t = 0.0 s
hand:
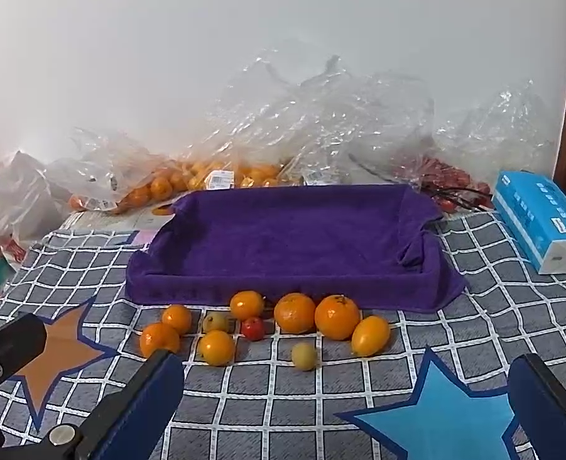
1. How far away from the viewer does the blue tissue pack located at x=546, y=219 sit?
0.379 meters
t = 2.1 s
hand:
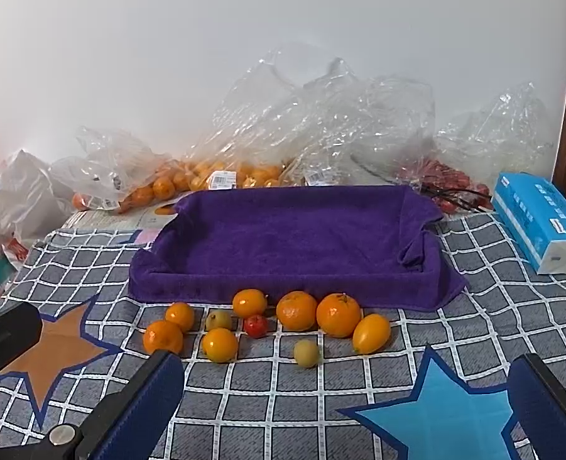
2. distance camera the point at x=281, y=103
0.614 meters
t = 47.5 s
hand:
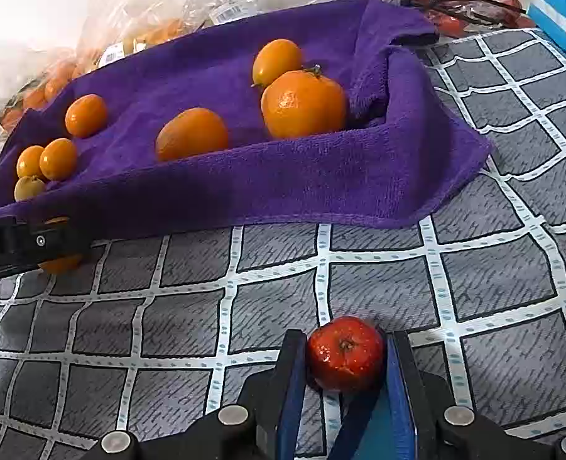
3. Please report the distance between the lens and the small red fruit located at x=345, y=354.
0.106 meters
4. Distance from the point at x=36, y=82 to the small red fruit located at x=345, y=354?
0.529 meters
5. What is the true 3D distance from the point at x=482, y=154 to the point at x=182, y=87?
0.255 meters
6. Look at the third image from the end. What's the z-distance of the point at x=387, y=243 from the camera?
0.476 meters
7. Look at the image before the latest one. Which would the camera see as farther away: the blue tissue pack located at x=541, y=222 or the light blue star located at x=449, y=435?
The blue tissue pack
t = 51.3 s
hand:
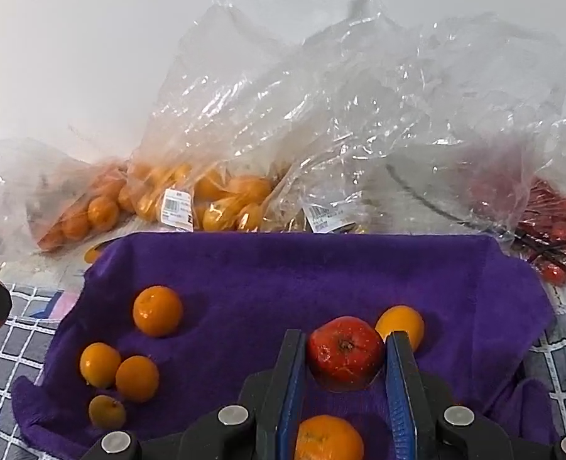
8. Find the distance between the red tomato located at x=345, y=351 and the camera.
0.107 meters
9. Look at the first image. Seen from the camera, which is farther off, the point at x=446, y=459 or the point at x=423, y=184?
The point at x=423, y=184
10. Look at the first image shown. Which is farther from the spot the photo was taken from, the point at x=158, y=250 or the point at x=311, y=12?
The point at x=311, y=12
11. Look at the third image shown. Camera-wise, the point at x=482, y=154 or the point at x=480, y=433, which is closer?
The point at x=480, y=433
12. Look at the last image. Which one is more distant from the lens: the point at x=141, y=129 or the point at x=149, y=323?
The point at x=141, y=129
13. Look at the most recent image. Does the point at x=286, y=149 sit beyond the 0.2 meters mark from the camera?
Yes
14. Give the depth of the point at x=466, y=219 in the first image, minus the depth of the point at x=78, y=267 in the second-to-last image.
0.288 meters
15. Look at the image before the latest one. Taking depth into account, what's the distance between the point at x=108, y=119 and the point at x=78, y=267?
0.171 meters
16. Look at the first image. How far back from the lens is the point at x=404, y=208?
0.509 meters
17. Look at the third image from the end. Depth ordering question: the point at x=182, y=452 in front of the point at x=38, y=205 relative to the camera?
Yes
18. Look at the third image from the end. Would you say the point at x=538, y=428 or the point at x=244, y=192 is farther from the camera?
The point at x=244, y=192
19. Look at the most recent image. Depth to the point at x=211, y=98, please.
0.351 meters
